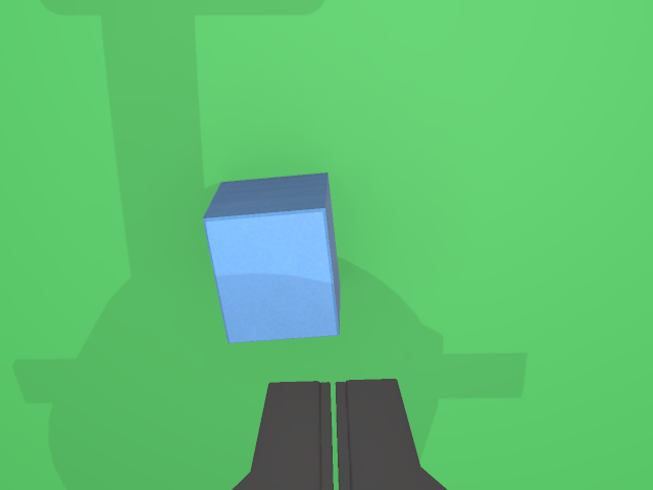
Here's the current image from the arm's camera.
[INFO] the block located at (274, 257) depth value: 140 millimetres
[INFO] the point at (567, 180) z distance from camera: 156 millimetres
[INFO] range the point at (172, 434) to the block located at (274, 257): 85 millimetres
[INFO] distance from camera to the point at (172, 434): 194 millimetres
